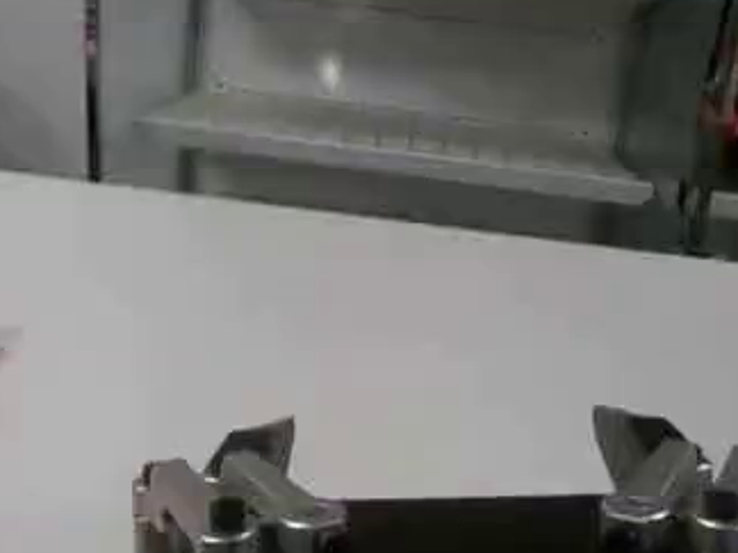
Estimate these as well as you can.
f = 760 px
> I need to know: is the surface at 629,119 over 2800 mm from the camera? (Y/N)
N
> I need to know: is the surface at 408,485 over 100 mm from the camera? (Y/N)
Y
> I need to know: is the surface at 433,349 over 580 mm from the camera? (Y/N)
N
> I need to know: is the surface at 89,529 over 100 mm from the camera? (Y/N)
Y
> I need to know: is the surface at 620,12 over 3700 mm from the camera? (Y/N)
N
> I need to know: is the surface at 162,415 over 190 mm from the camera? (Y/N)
Y
